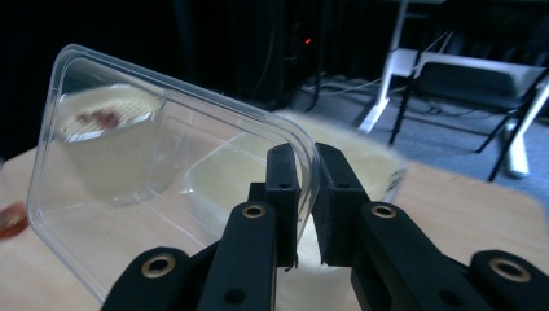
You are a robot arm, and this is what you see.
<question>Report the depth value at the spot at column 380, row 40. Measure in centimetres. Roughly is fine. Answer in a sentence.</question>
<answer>I'd estimate 198 cm.</answer>
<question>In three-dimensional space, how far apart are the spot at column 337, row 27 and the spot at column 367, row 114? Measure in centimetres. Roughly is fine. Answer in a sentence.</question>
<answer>The distance is about 71 cm.</answer>
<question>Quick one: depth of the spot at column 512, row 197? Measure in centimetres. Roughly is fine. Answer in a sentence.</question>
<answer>The depth is 42 cm.</answer>
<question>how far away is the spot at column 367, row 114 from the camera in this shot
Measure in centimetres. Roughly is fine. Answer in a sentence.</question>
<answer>I'd estimate 185 cm.</answer>
